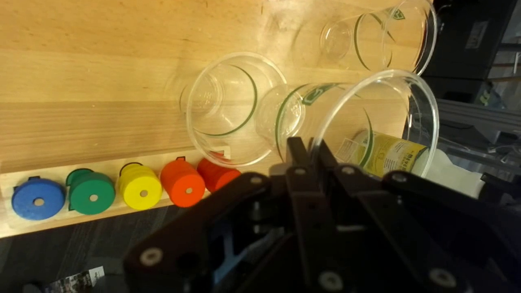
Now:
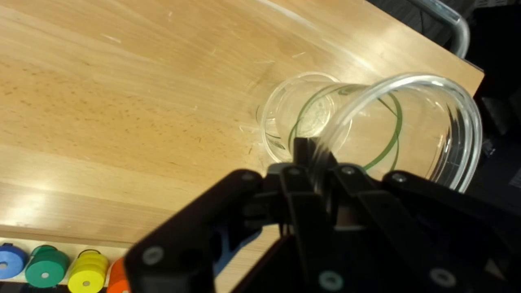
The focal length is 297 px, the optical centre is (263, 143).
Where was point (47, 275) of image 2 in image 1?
[96, 197]
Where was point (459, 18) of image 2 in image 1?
out of view
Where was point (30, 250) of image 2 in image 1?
[63, 179]
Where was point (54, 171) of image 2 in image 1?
[53, 75]
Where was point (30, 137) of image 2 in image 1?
[5, 32]
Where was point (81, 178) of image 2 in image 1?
[88, 79]
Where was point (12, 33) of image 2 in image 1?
out of view
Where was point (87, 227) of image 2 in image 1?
[116, 140]
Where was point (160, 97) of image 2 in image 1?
out of view
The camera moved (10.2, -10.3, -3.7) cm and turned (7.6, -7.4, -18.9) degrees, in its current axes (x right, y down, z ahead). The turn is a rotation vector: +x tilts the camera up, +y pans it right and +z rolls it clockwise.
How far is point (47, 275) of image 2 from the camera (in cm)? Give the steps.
Same point in image 1: (96, 197)
Lens distortion: small
Without the rotation = (96, 197) rotated by (-7.6, 7.4, 18.9) degrees = (126, 184)
Disparity in y = 184 − 275 = -91 px
Pixels from centre = 184 − 143 = 41 px
Depth = (focal length × move down − pixels from centre × move ahead) / disparity = (297 × (-10.3) − 41 × (-3.7)) / (-91) = (-3059.1 − (-151.7)) / (-91) = -2907.4 / (-91) = 31.9 cm
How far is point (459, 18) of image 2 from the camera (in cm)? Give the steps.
Same point in image 1: out of view, so can't triangulate
Depth ≈ 45.8 cm
